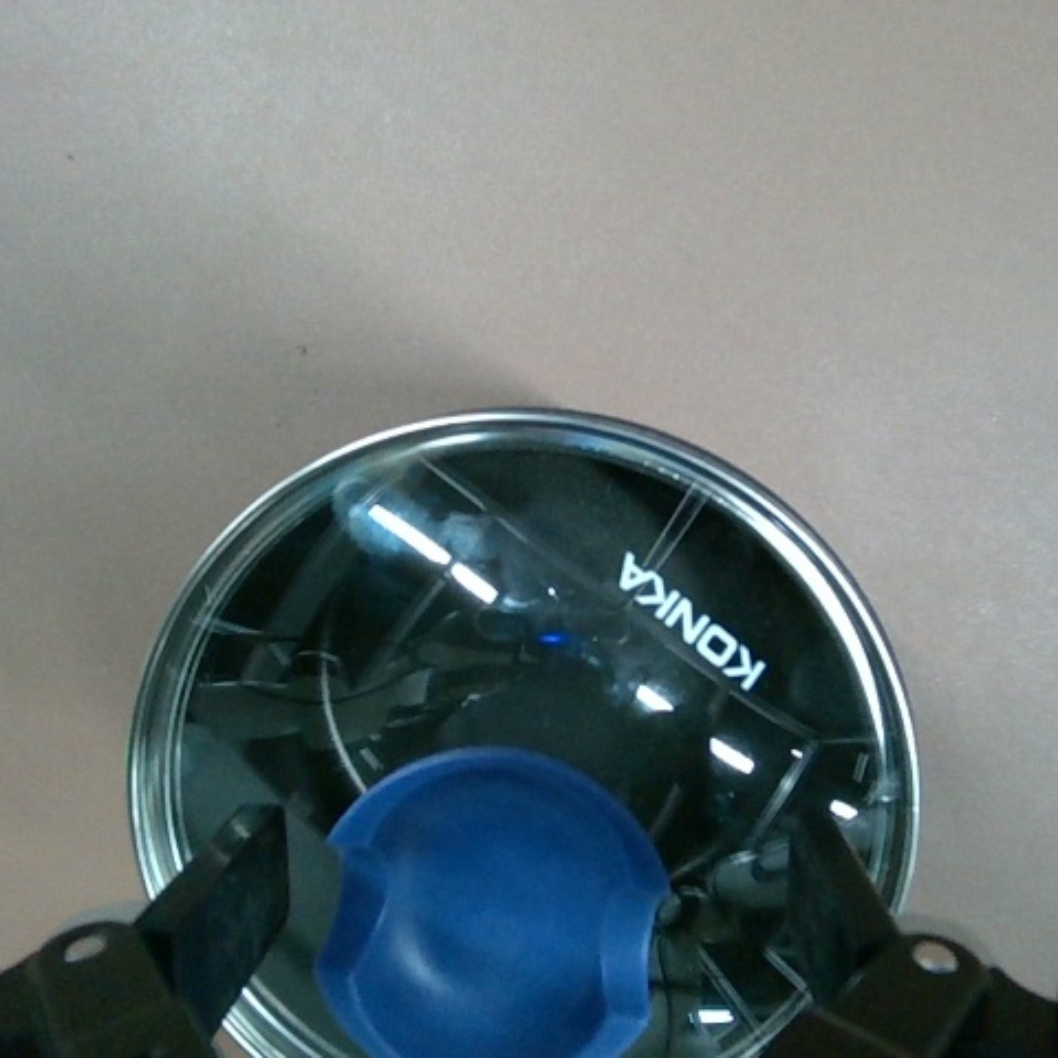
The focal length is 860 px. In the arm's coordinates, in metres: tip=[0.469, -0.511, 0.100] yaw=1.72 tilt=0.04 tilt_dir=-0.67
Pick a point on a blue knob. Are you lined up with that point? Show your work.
Blue knob: pixel (479, 847)
Spot straight below the gripper: (539, 861)
Offset right in the picture: about -0.008 m
Offset up in the picture: about 0.013 m
Picture right, in the arm's axes = (cos(yaw), sin(yaw)) = (cos(1.72), sin(1.72)) = (-0.149, 0.989)
Picture up, in the arm's axes = (-sin(yaw), cos(yaw)) = (-0.989, -0.149)
Move = offset right * picture right + offset up * picture up = -0.008 * (-0.149, 0.989) + 0.013 * (-0.989, -0.149) = (-0.012, -0.010) m
Goal = tip + move = (0.469, -0.511) + (-0.012, -0.010) = (0.457, -0.521) m
Distance to move = sqrt((-0.012)^2 + (-0.010)^2) = 0.016 m
Lined up (within 0.02 m)? 0.016 < 0.02, so yes
